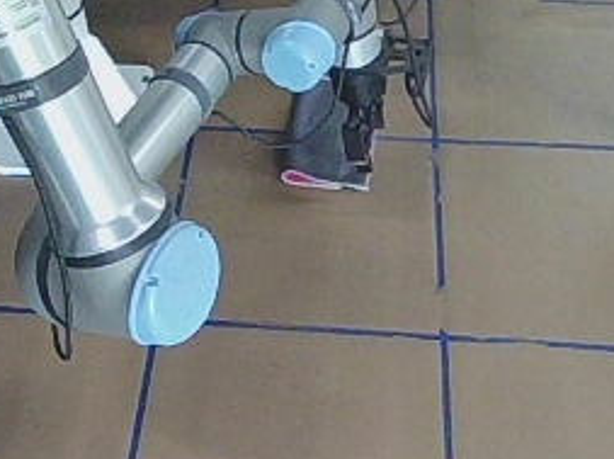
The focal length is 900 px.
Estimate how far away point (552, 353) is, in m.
1.229
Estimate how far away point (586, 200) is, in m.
1.400
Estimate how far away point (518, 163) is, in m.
1.448
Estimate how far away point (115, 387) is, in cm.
119.4
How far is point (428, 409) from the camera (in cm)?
118.0
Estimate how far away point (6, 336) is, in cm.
124.7
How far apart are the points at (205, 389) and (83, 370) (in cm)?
16.9
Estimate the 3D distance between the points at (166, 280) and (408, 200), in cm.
69.8
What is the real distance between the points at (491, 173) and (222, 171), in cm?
43.1
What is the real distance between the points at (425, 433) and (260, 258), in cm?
36.7
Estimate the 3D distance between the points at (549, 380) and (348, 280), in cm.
31.4
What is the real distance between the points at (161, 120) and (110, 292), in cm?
29.9
